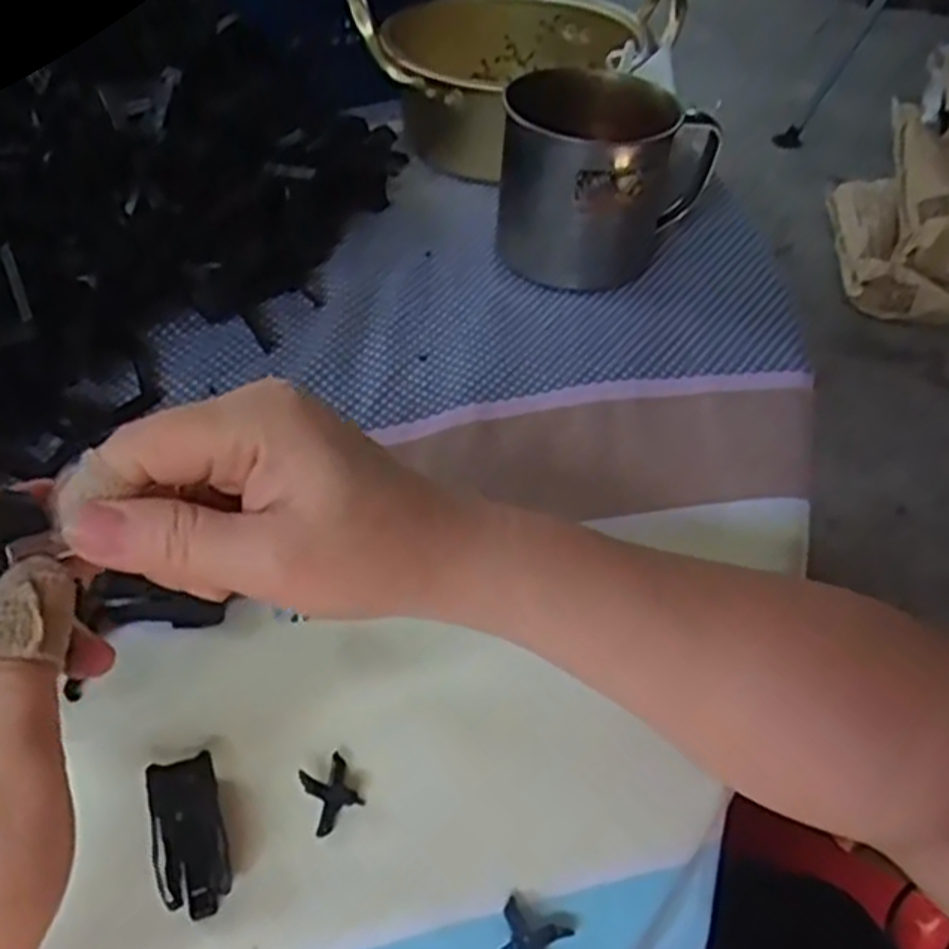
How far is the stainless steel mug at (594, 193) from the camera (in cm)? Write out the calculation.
Edges: (499, 180), (709, 179)
True size ≈ 11.6 cm
Size in the image = sqrt((709 - 499)^2 + (180 - 179)^2) = 210 px
Focal length ≈ 950 px
Distance from the camera = focal length * true size / size in the image = 950 * 11.6 / 210 = 52.5 cm
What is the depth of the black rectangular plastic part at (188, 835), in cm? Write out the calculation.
Edges: (174, 762), (202, 919)
True size ≈ 4.9 cm
Size in the image = sqrt((202 - 174)^2 + (919 - 762)^2) = 159 px
Distance from the camera = focal length * true size / size in the image = 950 * 4.9 / 159 = 29.3 cm
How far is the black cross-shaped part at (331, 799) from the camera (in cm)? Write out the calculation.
Edges: (300, 769), (330, 832)
True size ≈ 2.3 cm
Size in the image = sqrt((330 - 300)^2 + (832 - 769)^2) = 70 px
Distance from the camera = focal length * true size / size in the image = 950 * 2.3 / 70 = 31.2 cm
